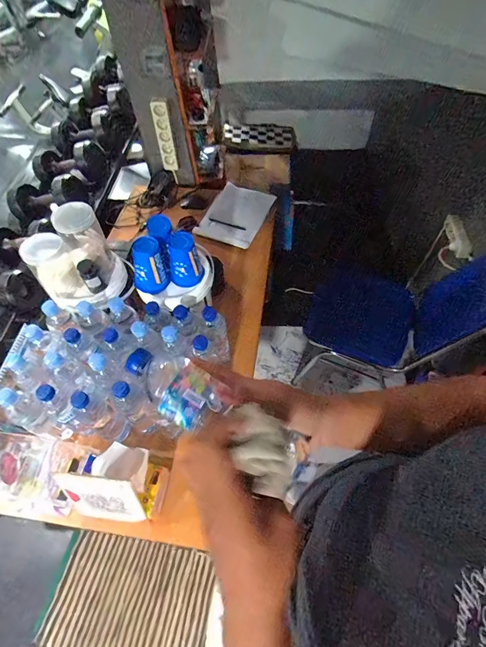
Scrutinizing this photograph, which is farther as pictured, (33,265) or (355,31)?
(355,31)

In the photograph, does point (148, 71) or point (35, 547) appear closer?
point (148, 71)

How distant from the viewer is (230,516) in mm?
275

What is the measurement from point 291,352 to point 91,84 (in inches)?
77.49

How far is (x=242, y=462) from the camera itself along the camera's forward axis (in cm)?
27.6

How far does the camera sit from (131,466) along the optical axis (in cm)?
72.2

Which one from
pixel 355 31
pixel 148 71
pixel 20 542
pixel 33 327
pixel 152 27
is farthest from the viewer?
pixel 20 542

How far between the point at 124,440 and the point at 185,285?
1.370ft

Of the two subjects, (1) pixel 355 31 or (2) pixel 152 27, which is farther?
(1) pixel 355 31

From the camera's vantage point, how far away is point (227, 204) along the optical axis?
1.408m

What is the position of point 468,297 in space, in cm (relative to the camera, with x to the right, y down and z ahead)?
(79.6, -9.3, 118.5)

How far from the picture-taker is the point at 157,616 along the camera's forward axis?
51.64 inches

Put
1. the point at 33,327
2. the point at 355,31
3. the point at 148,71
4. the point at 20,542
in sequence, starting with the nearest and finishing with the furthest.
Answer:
the point at 33,327, the point at 148,71, the point at 355,31, the point at 20,542

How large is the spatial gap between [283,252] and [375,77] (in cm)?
106.0

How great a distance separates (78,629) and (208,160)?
1956mm

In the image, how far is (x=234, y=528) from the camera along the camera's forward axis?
0.893ft

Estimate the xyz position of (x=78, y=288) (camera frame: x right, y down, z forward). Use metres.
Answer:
(-0.419, -0.090, 0.858)

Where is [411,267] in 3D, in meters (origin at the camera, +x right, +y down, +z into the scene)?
(0.648, -0.214, 1.295)

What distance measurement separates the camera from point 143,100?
136.1cm

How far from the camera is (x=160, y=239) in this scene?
78.9 cm

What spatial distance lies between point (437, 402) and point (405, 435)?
0.053m

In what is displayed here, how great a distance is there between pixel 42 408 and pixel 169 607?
114.8 centimetres

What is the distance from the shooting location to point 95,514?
0.715 meters
